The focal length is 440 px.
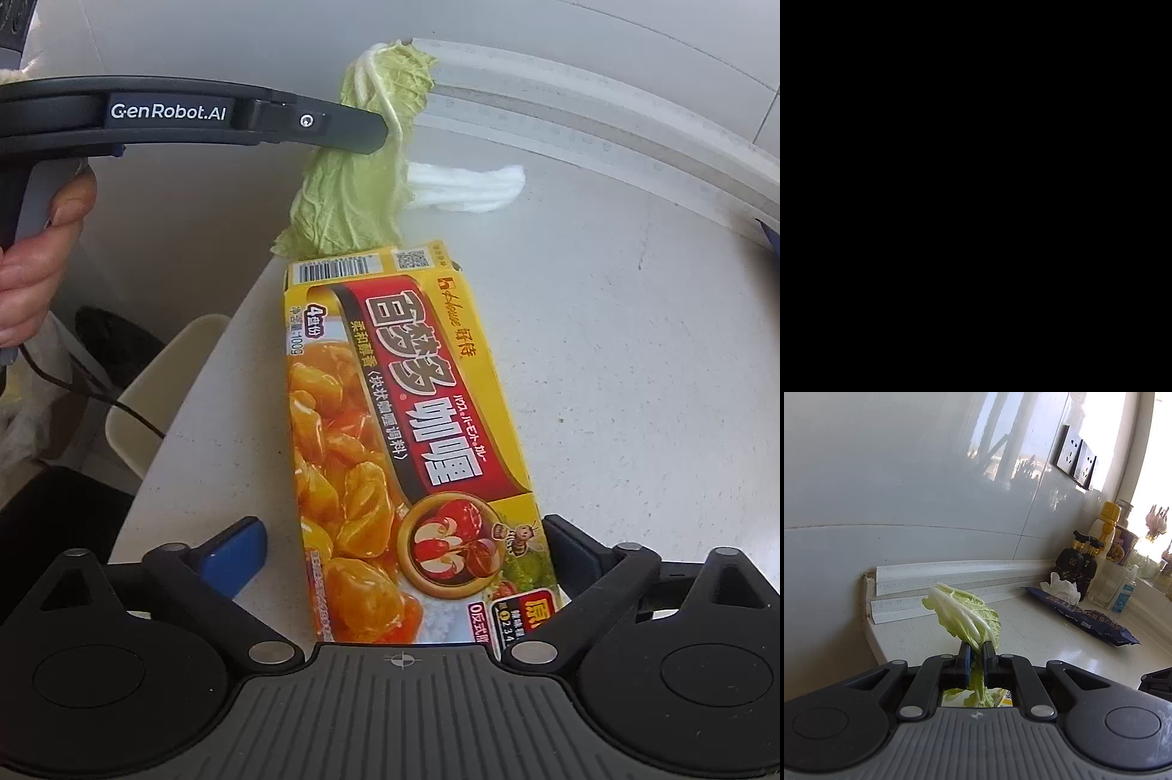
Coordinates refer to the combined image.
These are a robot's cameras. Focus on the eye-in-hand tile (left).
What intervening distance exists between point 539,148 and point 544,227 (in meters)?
0.086

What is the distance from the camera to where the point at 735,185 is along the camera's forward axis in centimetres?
23.0

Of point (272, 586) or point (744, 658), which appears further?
point (272, 586)

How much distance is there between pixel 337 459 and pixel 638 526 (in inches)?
4.57

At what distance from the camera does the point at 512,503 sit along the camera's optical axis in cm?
11.5

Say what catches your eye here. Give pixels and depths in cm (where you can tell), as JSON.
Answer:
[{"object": "cream chair", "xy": [163, 385], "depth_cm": 52.2}, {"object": "leaf", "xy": [354, 187]}, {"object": "yellow curry box", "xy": [402, 431], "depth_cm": 12.5}]

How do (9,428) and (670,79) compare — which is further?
(9,428)

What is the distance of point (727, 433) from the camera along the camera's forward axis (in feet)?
0.543

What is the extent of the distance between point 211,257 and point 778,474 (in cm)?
65.3

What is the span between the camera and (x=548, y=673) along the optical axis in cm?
5.0

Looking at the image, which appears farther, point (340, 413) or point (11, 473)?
point (11, 473)

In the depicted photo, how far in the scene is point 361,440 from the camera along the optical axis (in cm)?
12.5

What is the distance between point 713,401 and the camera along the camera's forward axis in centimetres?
17.3

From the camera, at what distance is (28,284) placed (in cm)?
14.6

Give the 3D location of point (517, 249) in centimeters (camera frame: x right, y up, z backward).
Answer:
(6.3, 7.1, -21.3)

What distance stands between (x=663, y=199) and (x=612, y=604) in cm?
28.7

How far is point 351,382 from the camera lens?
0.134 m

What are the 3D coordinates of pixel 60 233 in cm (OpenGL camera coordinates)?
(-14.1, 6.9, -14.7)
